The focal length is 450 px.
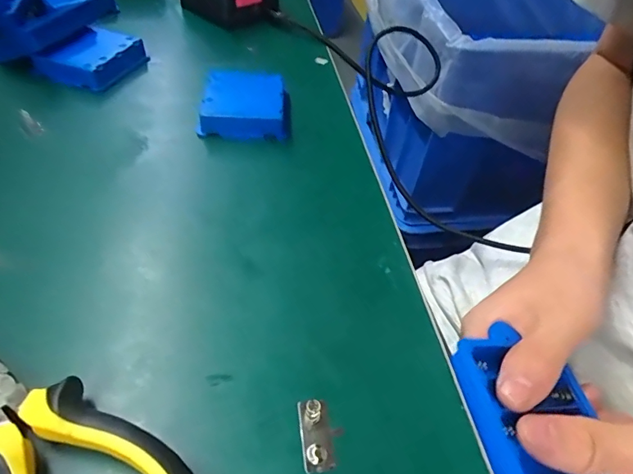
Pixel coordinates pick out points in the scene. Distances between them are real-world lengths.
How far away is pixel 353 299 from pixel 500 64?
0.37 meters

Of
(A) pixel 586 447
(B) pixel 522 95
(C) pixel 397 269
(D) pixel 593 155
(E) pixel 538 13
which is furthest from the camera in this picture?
(E) pixel 538 13

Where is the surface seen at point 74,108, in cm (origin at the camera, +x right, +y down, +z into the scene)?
(-19.6, -10.4, 36.4)

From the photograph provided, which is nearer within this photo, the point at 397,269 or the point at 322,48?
the point at 397,269

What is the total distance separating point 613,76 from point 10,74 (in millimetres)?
468

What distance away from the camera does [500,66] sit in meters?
0.48

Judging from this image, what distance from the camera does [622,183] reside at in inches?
12.05

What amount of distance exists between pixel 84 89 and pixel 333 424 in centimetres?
31.4

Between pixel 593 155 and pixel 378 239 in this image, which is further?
pixel 593 155

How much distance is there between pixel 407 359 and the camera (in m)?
0.22

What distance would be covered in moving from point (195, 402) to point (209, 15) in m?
0.37

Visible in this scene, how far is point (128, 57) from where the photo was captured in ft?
1.22

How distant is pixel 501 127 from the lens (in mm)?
534

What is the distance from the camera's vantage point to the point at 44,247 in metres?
0.42

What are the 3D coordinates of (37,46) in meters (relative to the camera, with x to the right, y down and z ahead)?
(-0.218, -0.149, 0.350)

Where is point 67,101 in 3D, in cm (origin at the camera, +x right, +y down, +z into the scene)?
(-20.0, -10.8, 36.1)

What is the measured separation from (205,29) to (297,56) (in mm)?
93

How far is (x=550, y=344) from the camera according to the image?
0.21 m

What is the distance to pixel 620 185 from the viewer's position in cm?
30.6

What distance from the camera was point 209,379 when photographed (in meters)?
0.20

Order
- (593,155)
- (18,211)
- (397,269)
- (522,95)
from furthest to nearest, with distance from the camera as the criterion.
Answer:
1. (522,95)
2. (18,211)
3. (593,155)
4. (397,269)

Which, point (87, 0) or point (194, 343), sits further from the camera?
point (87, 0)

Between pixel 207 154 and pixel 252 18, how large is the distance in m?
0.20
